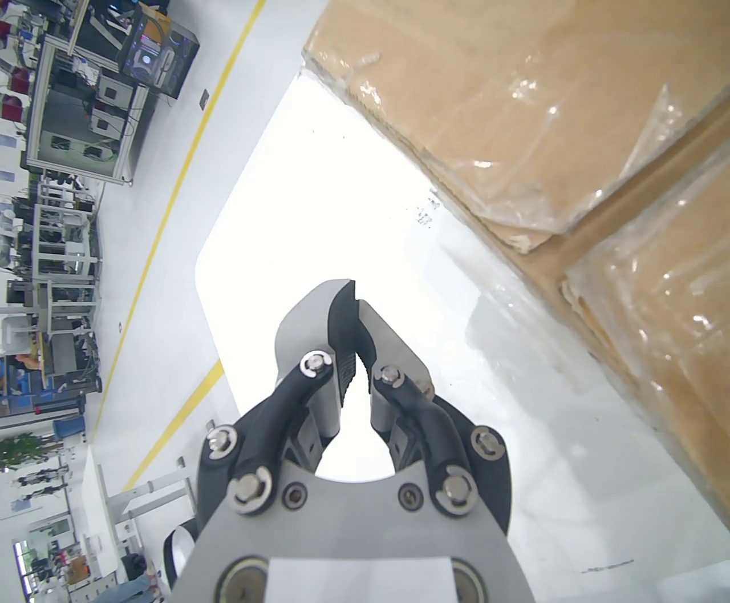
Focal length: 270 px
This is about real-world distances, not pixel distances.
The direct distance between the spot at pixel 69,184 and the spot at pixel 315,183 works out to 5.48 m.
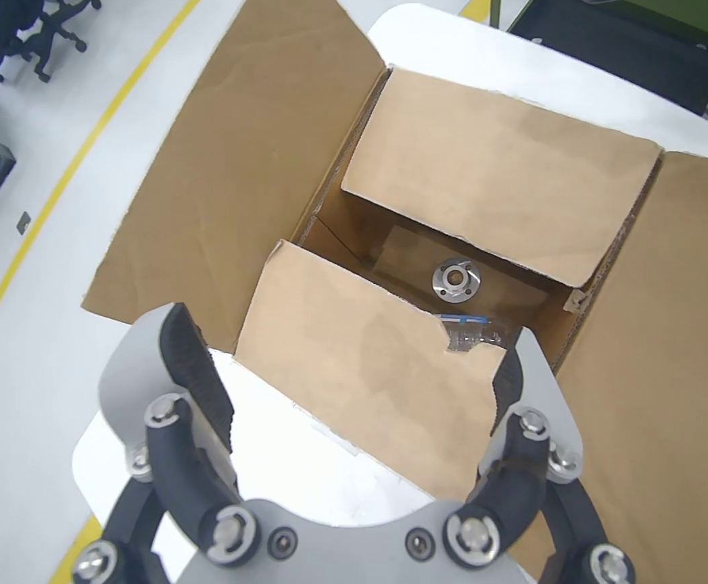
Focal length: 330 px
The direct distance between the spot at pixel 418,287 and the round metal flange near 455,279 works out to 0.05 m.
